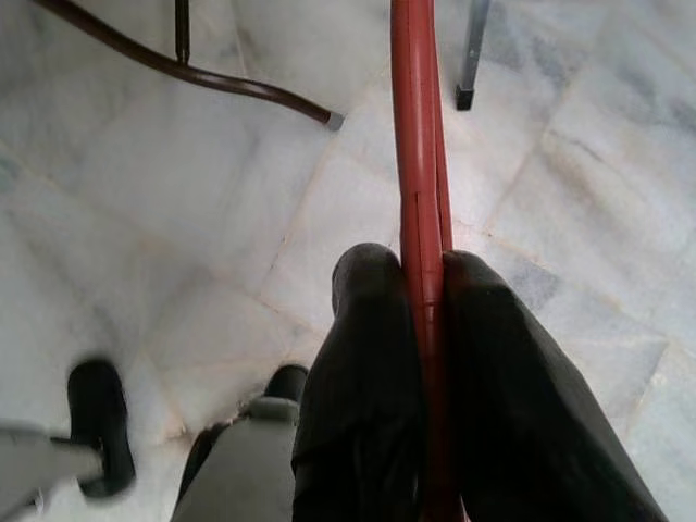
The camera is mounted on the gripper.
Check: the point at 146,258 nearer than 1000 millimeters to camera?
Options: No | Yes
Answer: Yes
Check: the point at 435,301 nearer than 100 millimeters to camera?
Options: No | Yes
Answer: Yes
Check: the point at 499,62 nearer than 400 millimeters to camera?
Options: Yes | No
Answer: No
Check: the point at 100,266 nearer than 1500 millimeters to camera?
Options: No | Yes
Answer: Yes
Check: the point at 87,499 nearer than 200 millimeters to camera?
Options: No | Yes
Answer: No
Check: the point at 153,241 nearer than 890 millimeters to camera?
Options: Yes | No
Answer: Yes
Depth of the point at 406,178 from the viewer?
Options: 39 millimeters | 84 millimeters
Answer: 84 millimeters
